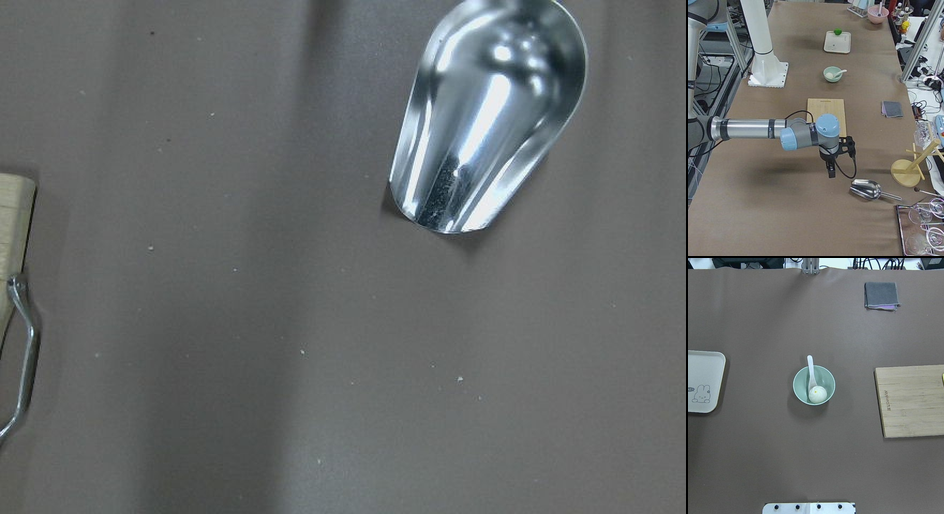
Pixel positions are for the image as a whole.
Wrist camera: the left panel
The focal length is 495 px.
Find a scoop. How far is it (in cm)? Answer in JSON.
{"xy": [489, 118], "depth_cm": 30.6}
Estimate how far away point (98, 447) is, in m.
0.311
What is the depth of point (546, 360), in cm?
32.3
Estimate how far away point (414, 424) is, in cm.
31.8
